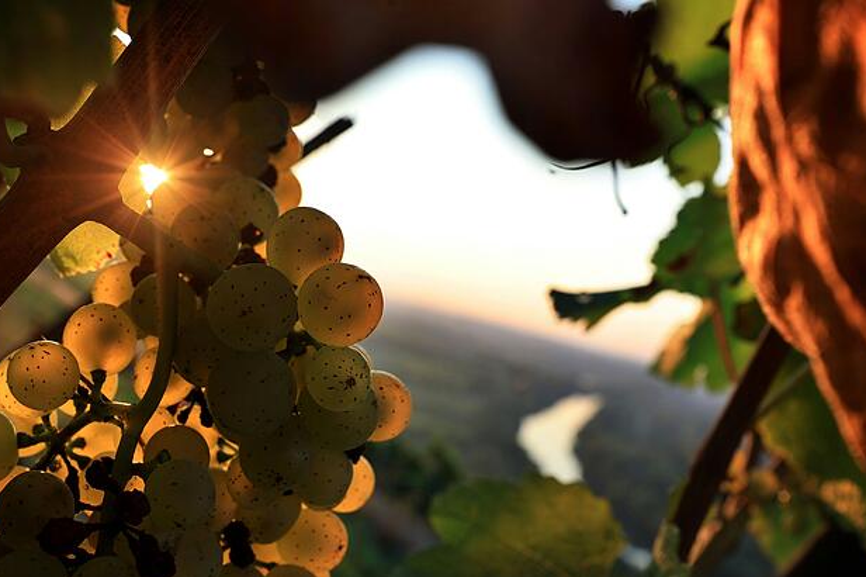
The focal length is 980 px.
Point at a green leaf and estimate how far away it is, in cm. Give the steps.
Position in the image: (598, 303)
Edge pixels: (554, 310), (660, 292)
Size in the image = √((660 − 554)² + (310 − 292)²) = 108 px
True size ≈ 3.3 cm
Depth = focal length × true size / size in the image = 980 × 3.3 / 108 = 29.9 cm
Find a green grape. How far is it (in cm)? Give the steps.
Position in the image: (252, 307)
Edge pixels: (205, 311), (297, 301)
Size in the image = √((297 − 205)² + (311 − 301)²) = 93 px
True size ≈ 1.4 cm
Depth = focal length × true size / size in the image = 980 × 1.4 / 93 = 14.8 cm
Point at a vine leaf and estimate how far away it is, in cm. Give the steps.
Position in the image: (85, 249)
Edge pixels: (55, 265), (117, 234)
Size in the image = √((117 − 55)² + (265 − 234)²) = 69 px
True size ≈ 1.2 cm
Depth = focal length × true size / size in the image = 980 × 1.2 / 69 = 17.0 cm
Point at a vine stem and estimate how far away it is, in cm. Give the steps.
Position in the image: (726, 438)
Edge pixels: (681, 556), (776, 331)
Size in the image = √((776 − 681)² + (556 − 331)²) = 244 px
True size ≈ 6.3 cm
Depth = focal length × true size / size in the image = 980 × 6.3 / 244 = 25.3 cm
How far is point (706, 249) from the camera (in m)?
0.317
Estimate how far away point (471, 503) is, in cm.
26.9
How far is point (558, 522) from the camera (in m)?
0.264
